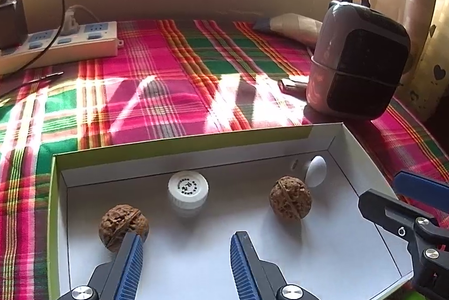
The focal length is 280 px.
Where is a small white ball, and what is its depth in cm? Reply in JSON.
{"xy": [316, 169], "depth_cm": 19.8}
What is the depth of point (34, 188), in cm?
19.0
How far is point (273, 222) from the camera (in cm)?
18.9
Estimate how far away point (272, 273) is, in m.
0.087
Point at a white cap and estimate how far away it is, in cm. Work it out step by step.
Position in the image: (187, 187)
Edge pixels: (168, 193), (207, 193)
Size in pixels = 207 - 168 = 39 px
Real size ~ 2.5 cm
Depth = focal length * real size / size in pixels = 280 * 2.5 / 39 = 17.9 cm
